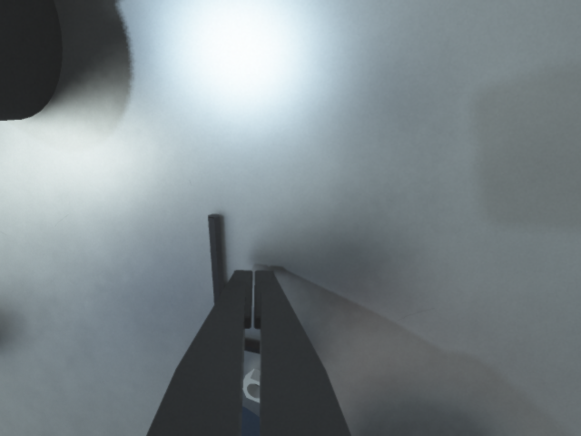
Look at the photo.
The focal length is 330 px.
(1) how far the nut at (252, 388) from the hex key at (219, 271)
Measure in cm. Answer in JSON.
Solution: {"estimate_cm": 6.5}
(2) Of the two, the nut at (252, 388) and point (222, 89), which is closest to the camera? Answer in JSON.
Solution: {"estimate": "point (222, 89)"}
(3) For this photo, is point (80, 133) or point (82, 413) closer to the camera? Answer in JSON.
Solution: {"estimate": "point (80, 133)"}
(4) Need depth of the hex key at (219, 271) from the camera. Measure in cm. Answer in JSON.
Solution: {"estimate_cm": 14.4}
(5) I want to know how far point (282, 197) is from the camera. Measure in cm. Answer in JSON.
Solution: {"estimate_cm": 13.0}
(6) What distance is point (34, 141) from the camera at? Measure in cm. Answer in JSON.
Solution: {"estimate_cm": 15.0}
